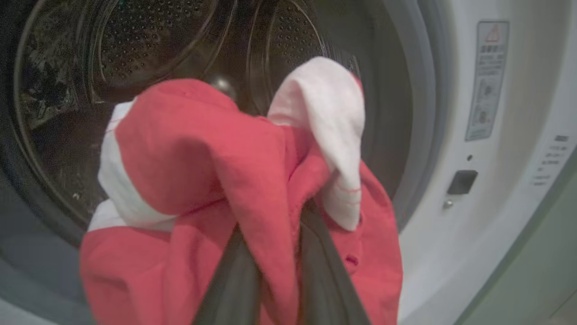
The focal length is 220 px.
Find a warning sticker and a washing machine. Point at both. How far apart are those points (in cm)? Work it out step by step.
Warning sticker: pixel (492, 30), depth ~ 12.1 cm
Washing machine: pixel (463, 63), depth ~ 12.7 cm
Offset across the image ~ 2.2 cm
Depth offset = 12.7 - 12.1 = 0.6 cm
Total distance = sqrt(offset across the image**2 + depth offset**2) = sqrt(2.2**2 + 0.6**2) = 2.3 cm
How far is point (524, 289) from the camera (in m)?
0.281
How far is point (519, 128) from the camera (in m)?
0.150
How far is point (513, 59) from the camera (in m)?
0.131
